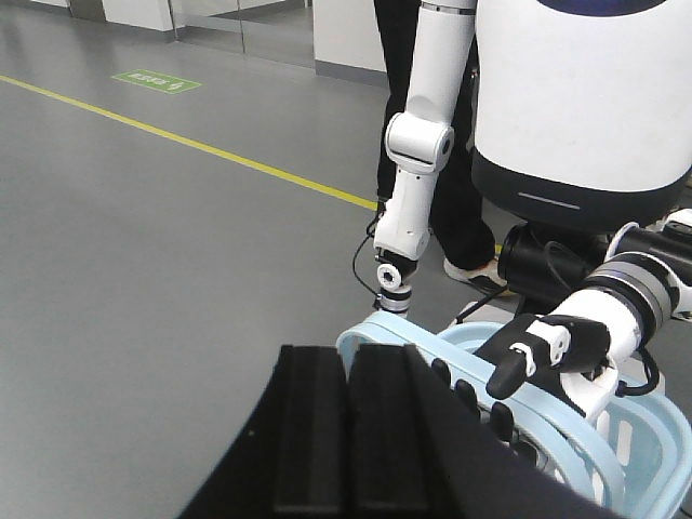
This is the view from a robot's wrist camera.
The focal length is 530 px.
The spot at pixel 660,252: more than 0.74 m from the lens or not?
Answer: No.
How far does the spot at pixel 599,225 lie from the point of view of this shot? Round it.
Answer: About 0.6 m.
the depth at the spot at pixel 316,54? Round it.
Answer: About 3.9 m.
Which object has the greater depth, the spot at pixel 152,242 or the spot at pixel 215,304?
Answer: The spot at pixel 152,242.
Please report the distance between the lens and the spot at pixel 136,260. Round it.
Answer: About 2.0 m.
At what distance from the camera does the spot at pixel 335,287 appear? Round it.
Answer: About 1.8 m.
How far is the spot at pixel 316,54 away from the spot at pixel 152,242? Round it.
Answer: About 2.3 m.
